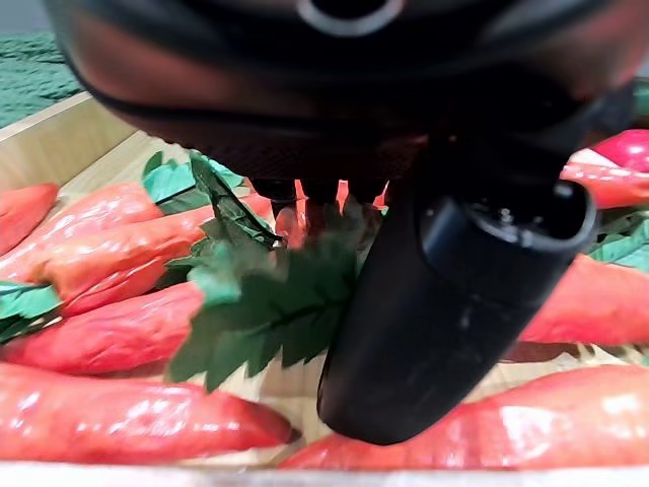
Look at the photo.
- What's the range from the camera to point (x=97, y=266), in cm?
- Measured from the camera, point (x=97, y=266) is 13cm away.
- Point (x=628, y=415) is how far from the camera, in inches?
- From the viewpoint of this photo, point (x=628, y=415) is 3in away.
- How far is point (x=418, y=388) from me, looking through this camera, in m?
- From the viewpoint of this photo, point (x=418, y=388) is 0.06m away.
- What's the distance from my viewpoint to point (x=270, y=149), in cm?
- From the viewpoint of this photo, point (x=270, y=149) is 6cm away.
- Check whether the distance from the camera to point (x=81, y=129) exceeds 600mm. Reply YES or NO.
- NO
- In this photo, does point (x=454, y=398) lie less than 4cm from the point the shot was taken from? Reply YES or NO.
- NO
